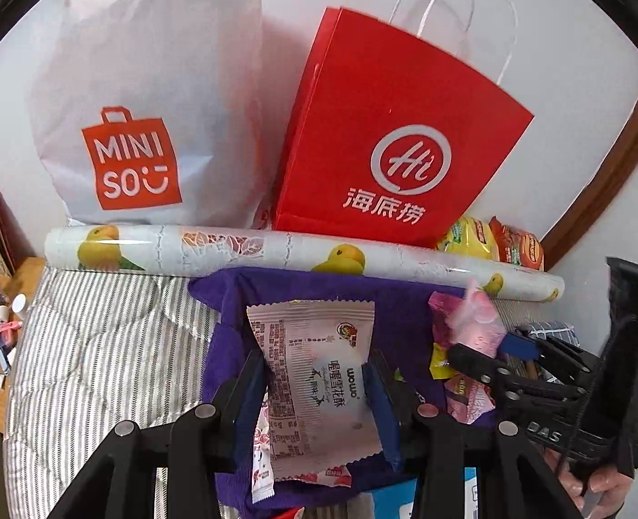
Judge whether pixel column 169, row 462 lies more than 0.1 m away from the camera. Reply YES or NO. NO
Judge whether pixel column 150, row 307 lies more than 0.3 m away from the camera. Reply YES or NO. NO
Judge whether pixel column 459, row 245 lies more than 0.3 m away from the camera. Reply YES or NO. YES
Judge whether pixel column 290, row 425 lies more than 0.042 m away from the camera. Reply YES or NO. YES
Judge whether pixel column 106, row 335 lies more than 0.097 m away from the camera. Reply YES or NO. YES
